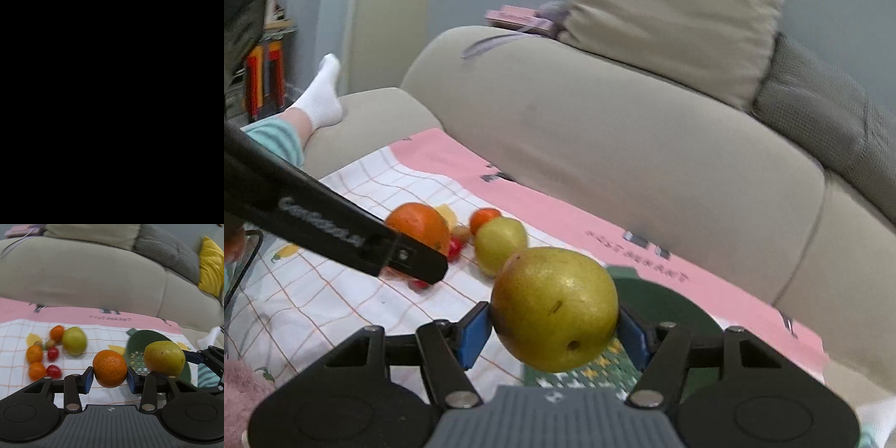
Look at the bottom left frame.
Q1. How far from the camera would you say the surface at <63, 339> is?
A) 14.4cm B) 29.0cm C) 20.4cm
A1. B

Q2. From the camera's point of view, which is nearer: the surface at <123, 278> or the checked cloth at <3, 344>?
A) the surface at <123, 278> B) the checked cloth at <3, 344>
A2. B

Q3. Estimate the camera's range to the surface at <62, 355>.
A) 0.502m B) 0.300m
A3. B

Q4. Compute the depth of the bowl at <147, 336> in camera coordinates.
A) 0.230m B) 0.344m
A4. B

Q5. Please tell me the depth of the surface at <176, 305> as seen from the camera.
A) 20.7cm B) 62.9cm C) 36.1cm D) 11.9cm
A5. B

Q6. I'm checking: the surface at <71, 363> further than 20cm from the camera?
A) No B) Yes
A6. B

